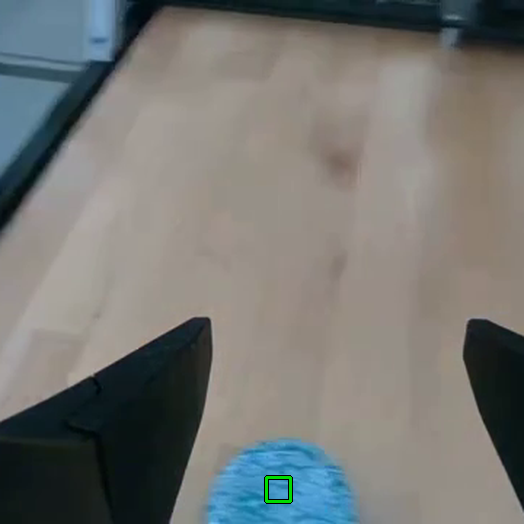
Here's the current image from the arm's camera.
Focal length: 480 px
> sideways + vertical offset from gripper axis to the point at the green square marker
left 1.9cm; down 10.2cm
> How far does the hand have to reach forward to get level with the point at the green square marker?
5.3cm
